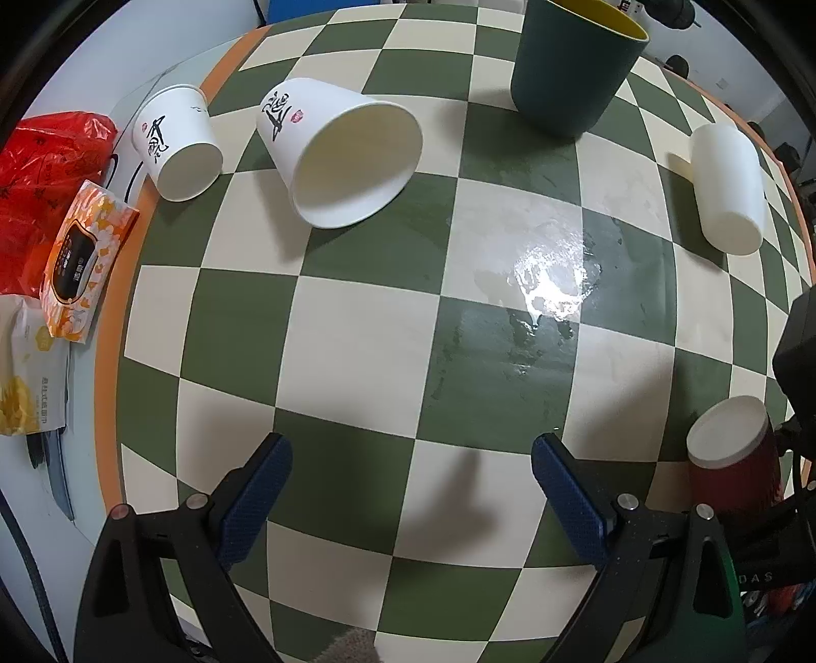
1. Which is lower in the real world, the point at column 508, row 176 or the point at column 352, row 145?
the point at column 508, row 176
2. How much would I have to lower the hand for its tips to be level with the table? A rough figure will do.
about 0.03 metres
